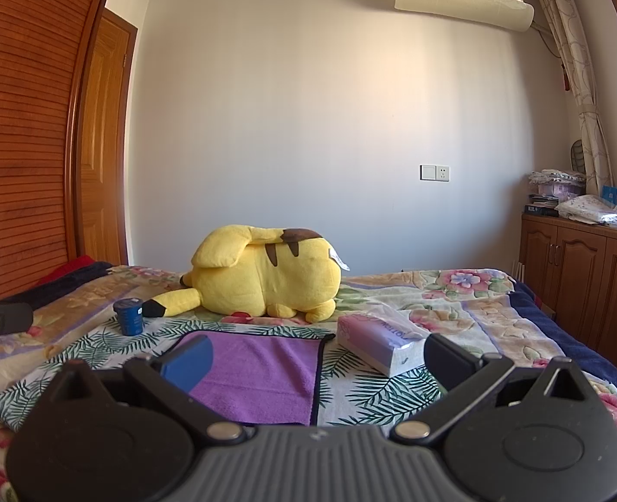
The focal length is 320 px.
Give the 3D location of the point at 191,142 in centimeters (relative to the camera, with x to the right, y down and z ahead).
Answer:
(-70.9, -65.5, 176.4)

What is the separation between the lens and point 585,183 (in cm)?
122.9

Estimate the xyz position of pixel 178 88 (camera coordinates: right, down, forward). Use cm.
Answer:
(-81.9, -102.4, 171.1)

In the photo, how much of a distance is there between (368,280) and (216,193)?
1165 millimetres

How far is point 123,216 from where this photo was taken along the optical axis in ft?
5.943

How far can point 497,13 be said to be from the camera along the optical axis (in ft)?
4.043

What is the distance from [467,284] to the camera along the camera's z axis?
3.000ft

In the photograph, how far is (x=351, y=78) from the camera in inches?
63.30

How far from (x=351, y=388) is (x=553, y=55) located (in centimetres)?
236.2

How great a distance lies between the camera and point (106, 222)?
167.8 cm

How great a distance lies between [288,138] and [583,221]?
1.569 metres

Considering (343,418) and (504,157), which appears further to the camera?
(504,157)

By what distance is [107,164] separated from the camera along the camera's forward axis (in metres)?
1.646

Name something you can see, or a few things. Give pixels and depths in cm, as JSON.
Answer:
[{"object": "tissue pack", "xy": [382, 345], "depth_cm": 47.2}, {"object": "plush toy", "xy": [266, 276], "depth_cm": 76.4}]

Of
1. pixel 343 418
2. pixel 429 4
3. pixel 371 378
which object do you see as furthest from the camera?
pixel 429 4

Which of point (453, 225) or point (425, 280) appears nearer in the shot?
point (425, 280)

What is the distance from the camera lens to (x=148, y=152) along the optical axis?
180.1 cm

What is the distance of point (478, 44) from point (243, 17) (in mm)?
1460
